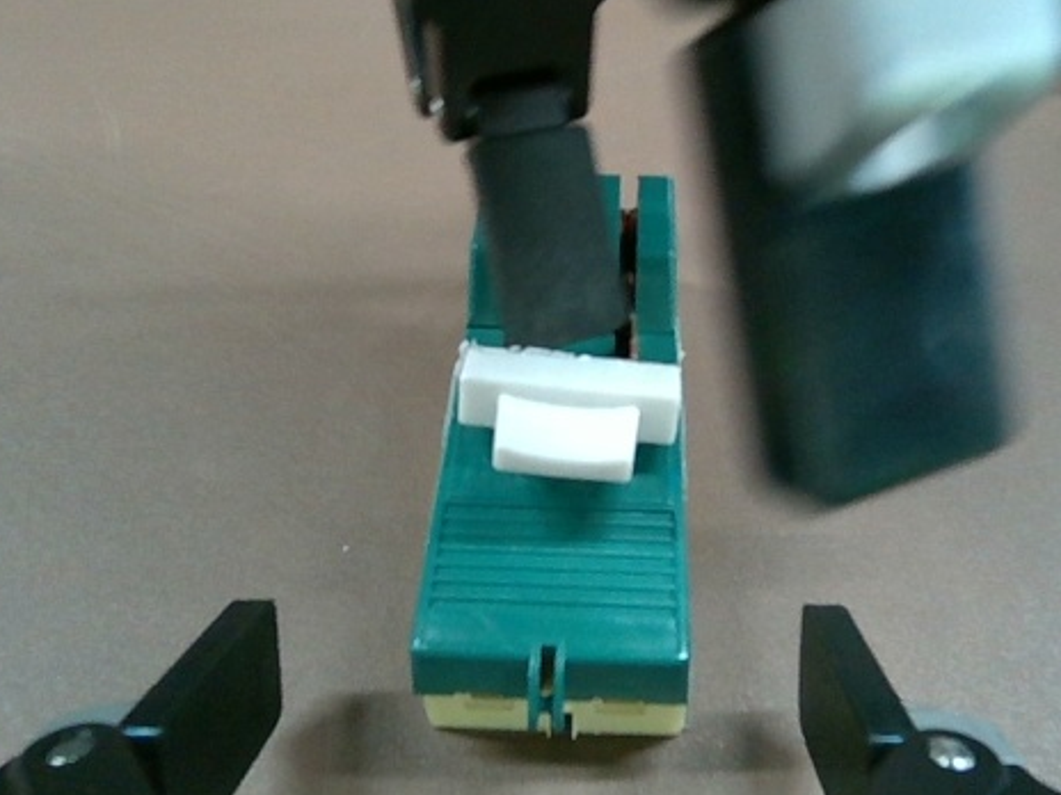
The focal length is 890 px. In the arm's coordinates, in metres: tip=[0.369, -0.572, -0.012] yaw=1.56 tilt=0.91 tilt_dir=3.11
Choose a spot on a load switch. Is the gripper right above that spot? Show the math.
Load switch: at (554, 540)
Spot straight below the gripper: (539, 655)
Error right in the image ≈ 0.004 m
Error up in the image ≈ 0.002 m
Image right, in the arm's axes = (cos(yaw), sin(yaw)) = (cos(1.56), sin(1.56)) = (0.011, 1.000)
Image up, in the arm's axes = (-sin(yaw), cos(yaw)) = (-1.000, 0.011)
Move = error right × image right + error up × image up = 0.004 × (0.011, 1.000) + 0.002 × (-1.000, 0.011) = (-0.002, 0.004) m
Target = tip + move = (0.369, -0.572) + (-0.002, 0.004) = (0.367, -0.568) m
Length of the move = √((-0.002)² + 0.004²) = 0.004 m
Lined up (within 0.02 m)? 0.004 < 0.02, so yes
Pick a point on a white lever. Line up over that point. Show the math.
White lever: at (565, 414)
Spot straight below the gripper: (539, 655)
Error right in the image ≈ 0.006 m
Error up in the image ≈ 0.016 m
Image right, in the arm's axes = (cos(yaw), sin(yaw)) = (cos(1.56), sin(1.56)) = (0.011, 1.000)
Image up, in the arm's axes = (-sin(yaw), cos(yaw)) = (-1.000, 0.011)
Move = error right × image right + error up × image up = 0.006 × (0.011, 1.000) + 0.016 × (-1.000, 0.011) = (-0.016, 0.006) m
Target = tip + move = (0.369, -0.572) + (-0.016, 0.006) = (0.353, -0.566) m
Length of the move = √((-0.016)² + 0.006²) = 0.017 m
Lined up already (within 0.02 m)? 0.017 < 0.02, so yes
